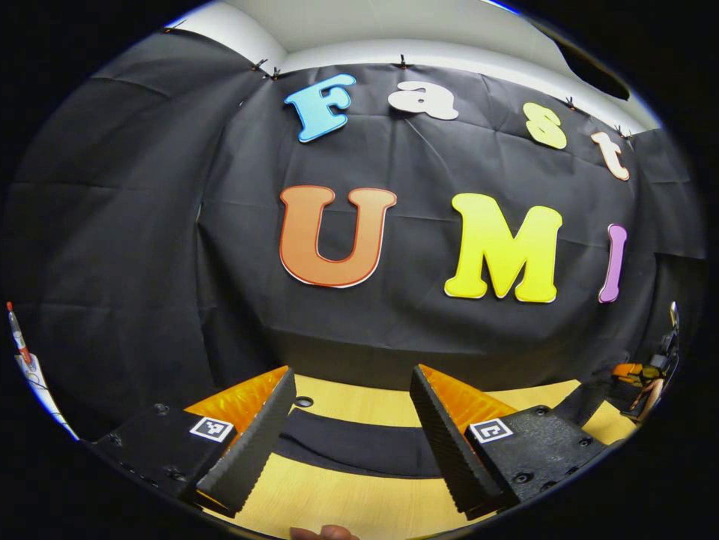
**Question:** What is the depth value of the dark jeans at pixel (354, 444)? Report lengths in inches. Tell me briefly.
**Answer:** Looks like 14.0 inches.

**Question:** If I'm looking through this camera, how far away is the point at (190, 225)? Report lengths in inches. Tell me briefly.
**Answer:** About 23.5 inches from the camera.

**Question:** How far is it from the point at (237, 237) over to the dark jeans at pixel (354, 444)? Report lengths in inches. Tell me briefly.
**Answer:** About 25.8 inches, straight-line.

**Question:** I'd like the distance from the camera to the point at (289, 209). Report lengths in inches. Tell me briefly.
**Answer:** About 23.9 inches.

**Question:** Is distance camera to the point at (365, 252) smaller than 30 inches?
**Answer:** yes

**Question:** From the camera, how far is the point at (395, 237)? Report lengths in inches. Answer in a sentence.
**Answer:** Its depth is about 22.0 inches.

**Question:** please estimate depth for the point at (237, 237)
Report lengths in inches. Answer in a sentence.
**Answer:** Its depth is about 24.2 inches.

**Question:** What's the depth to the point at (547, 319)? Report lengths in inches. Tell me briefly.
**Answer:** Looks like 18.8 inches.

